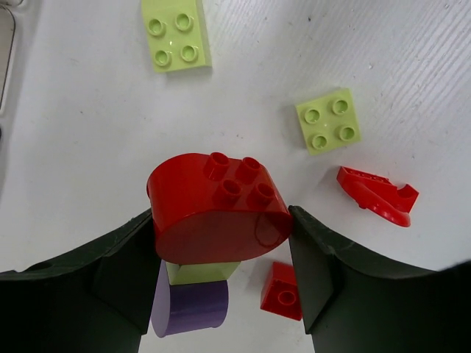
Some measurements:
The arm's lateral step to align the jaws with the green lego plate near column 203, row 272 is 11 millimeters left.
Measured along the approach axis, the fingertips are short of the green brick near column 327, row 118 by 50 millimeters.
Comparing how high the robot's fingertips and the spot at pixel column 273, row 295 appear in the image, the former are higher.
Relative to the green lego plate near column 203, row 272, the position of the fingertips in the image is higher.
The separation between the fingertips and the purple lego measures 54 millimeters.
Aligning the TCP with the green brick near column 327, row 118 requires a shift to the right.
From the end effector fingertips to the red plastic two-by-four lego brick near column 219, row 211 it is 45 millimeters.
